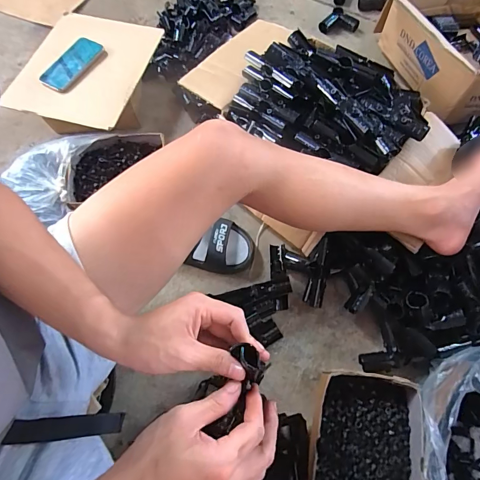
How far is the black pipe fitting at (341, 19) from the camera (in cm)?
95.1
